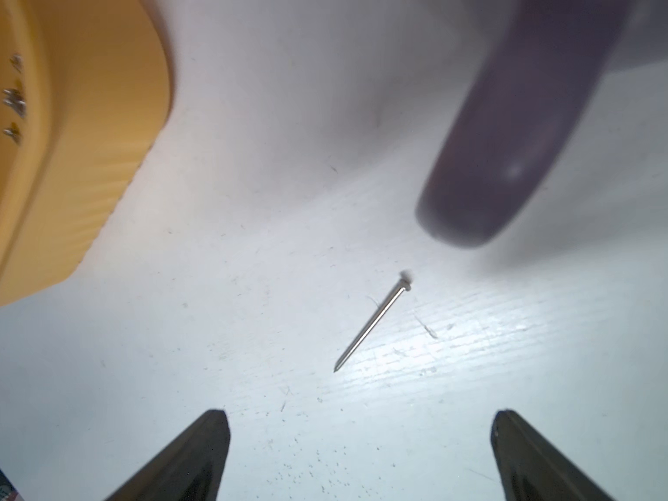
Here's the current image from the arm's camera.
Q1. image from the wrist: is it up or down to get on the yellow storage box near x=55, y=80
A1. up

Q2. By how much should the gripper move forward to bring its tips level with the yellow storage box in cm? Roughly is fine. Leave out the unit.
A2. 5

Q3. How far do I need to slide sideways to line up with the yellow storage box in cm? Roughly is fine. Leave out the unit. Count left as positive.
A3. 11

